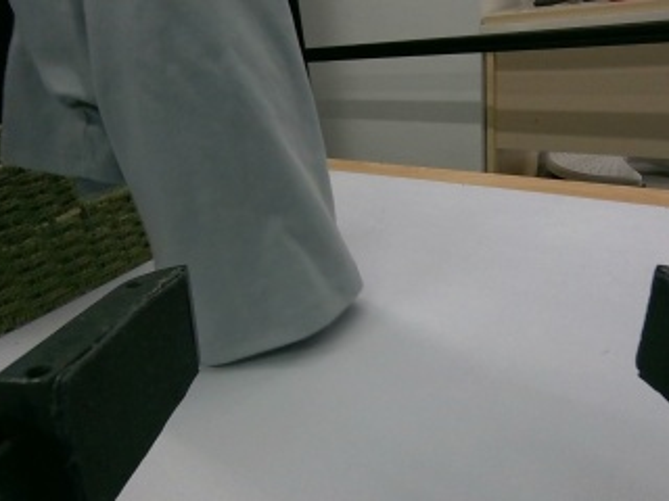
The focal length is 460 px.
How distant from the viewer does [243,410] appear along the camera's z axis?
25.9 cm

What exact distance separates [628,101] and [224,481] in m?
1.444

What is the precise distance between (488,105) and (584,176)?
1.979ft

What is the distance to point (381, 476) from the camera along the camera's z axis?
207mm

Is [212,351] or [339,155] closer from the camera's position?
[212,351]

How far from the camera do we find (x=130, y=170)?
10.41 inches

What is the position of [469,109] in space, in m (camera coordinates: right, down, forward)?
(0.462, -0.483, 1.515)

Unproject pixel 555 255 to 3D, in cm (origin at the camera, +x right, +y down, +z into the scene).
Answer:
(17.4, 0.4, 34.4)

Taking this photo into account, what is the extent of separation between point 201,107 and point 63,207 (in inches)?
8.11

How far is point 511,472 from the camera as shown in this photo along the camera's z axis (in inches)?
7.70

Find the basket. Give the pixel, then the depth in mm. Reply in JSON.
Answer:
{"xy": [17, 239], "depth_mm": 372}

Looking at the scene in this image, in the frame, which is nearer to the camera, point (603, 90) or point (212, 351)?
point (212, 351)

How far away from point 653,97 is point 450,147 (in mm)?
639

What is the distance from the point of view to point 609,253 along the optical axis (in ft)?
1.093

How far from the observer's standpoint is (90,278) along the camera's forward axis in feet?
1.375

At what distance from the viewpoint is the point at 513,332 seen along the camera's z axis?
0.903ft

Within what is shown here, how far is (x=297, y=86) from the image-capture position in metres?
0.285

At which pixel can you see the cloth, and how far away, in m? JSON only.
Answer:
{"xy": [216, 170], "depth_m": 0.266}

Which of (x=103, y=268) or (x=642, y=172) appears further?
(x=642, y=172)
